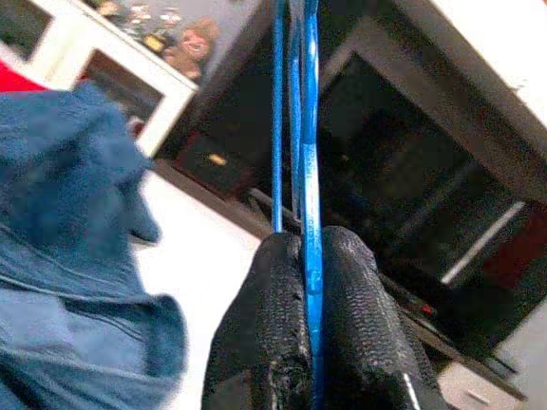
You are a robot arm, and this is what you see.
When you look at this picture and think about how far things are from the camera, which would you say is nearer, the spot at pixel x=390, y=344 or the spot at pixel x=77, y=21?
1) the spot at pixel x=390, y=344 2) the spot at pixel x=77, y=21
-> 1
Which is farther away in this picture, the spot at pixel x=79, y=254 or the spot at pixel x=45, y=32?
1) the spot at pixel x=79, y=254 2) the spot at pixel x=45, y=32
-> 2
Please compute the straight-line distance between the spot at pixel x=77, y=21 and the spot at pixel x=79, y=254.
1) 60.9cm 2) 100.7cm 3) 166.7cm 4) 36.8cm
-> 2
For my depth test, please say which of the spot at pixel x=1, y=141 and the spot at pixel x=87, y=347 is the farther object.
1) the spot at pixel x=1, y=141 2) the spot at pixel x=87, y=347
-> 2
